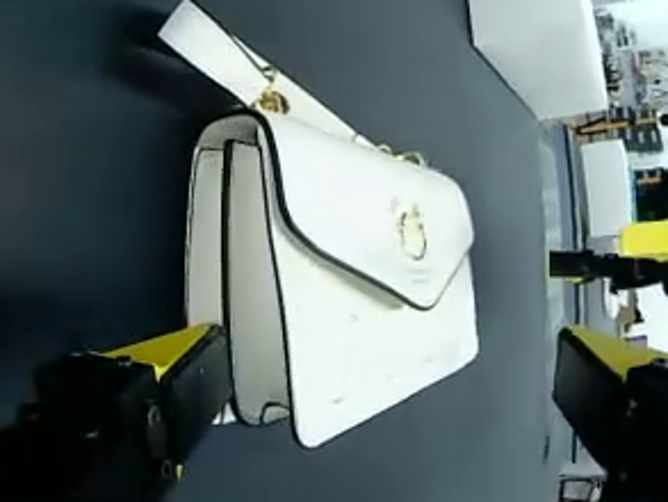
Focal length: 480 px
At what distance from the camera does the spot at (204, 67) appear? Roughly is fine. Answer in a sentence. Judging by eye, the spot at (204, 67) is 18 cm from the camera.
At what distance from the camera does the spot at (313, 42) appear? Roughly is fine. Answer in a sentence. Judging by eye, the spot at (313, 42) is 29 cm from the camera.
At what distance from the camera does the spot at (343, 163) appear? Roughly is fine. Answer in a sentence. Judging by eye, the spot at (343, 163) is 22 cm from the camera.
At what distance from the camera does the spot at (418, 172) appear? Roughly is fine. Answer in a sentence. Judging by eye, the spot at (418, 172) is 29 cm from the camera.
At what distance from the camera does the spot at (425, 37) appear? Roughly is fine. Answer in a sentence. Judging by eye, the spot at (425, 37) is 44 cm from the camera.
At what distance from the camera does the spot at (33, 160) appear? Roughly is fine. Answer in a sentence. Judging by eye, the spot at (33, 160) is 15 cm from the camera.
